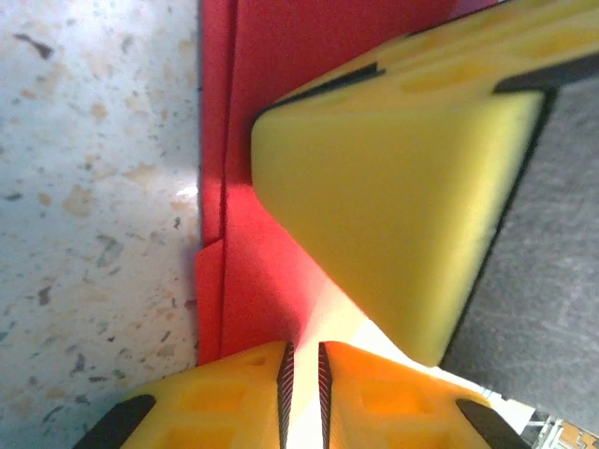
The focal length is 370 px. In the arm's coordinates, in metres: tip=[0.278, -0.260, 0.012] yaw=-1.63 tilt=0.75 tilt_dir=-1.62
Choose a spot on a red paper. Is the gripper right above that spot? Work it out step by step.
Red paper: pixel (265, 47)
Going straight down, the gripper lands at: (294, 349)
Error right in the image ~ -0.007 m
Error up in the image ~ 0.072 m
Image right, in the arm's axes = (cos(yaw), sin(yaw)) = (cos(-1.63), sin(-1.63)) = (-0.059, -0.998)
Image up, in the arm's axes = (-sin(yaw), cos(yaw)) = (0.998, -0.059)
Move = error right * image right + error up * image up = -0.007 * (-0.059, -0.998) + 0.072 * (0.998, -0.059) = (0.072, 0.003) m
Target = tip + move = (0.278, -0.260) + (0.072, 0.003) = (0.350, -0.257) m
Length of the move = sqrt(0.072**2 + 0.003**2) = 0.072 m
Lined up (within 0.02 m)? 0.072 >= 0.02, so no
